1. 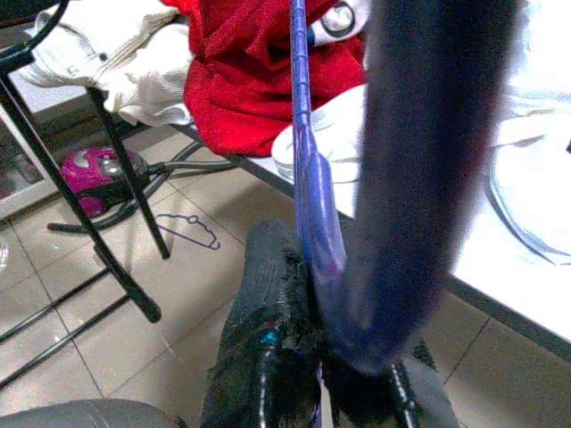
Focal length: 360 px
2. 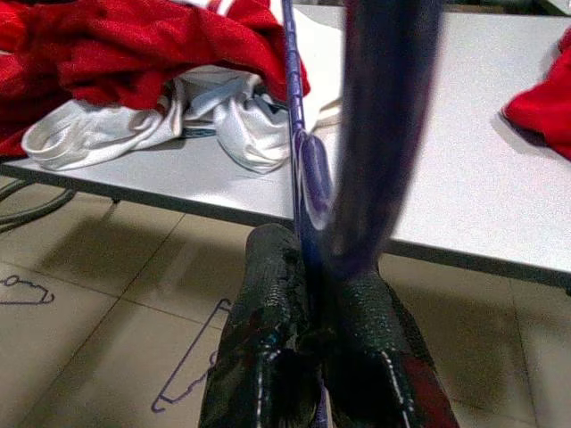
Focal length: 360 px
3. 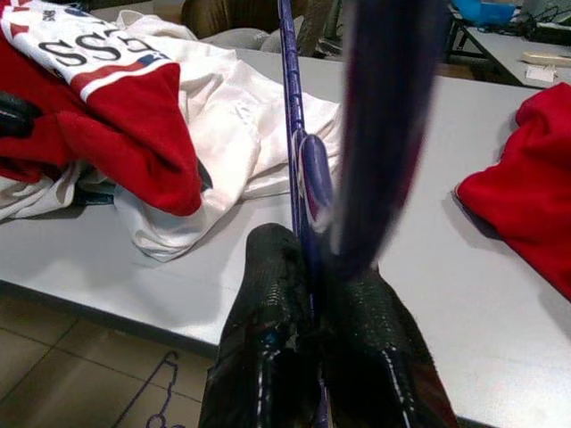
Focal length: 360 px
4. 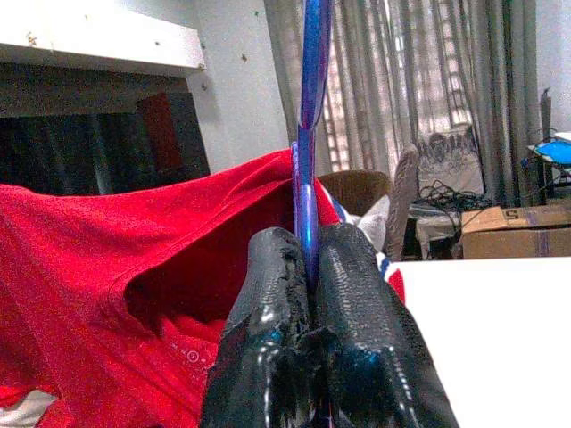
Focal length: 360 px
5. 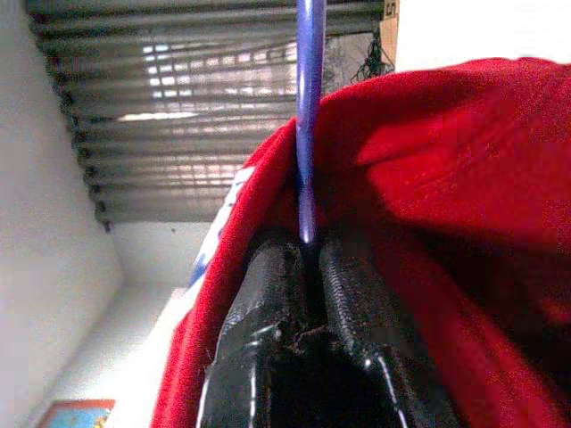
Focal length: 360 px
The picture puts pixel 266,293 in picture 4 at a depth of 6.7 cm.
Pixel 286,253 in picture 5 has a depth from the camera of 7.8 cm.
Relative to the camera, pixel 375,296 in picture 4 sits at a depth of 6.6 cm.
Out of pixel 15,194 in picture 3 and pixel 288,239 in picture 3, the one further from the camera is pixel 15,194 in picture 3.
